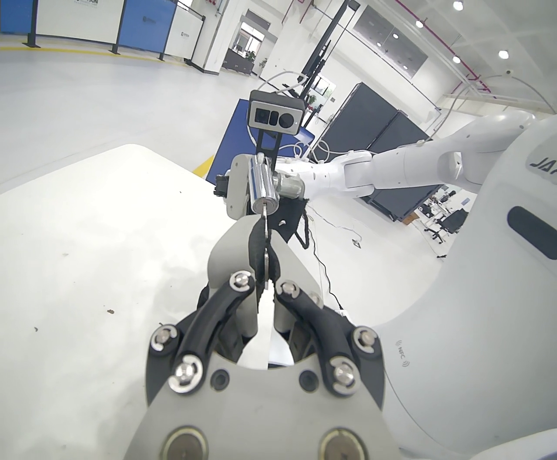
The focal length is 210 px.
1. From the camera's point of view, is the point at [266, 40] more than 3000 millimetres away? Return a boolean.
true
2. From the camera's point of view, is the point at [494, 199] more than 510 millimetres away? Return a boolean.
false
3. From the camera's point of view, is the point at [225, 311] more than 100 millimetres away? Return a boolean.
false
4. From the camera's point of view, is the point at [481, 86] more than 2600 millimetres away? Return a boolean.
true
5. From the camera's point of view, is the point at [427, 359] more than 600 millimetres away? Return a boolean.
false
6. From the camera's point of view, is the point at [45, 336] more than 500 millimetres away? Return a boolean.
false
